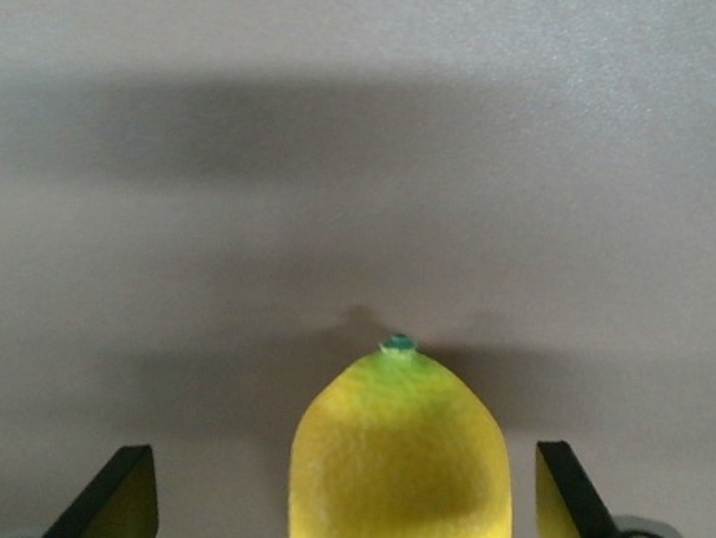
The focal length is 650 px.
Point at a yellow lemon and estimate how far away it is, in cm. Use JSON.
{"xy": [398, 460], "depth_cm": 14.5}
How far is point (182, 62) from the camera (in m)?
0.174
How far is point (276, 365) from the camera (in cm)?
19.1
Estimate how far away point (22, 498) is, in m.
0.204
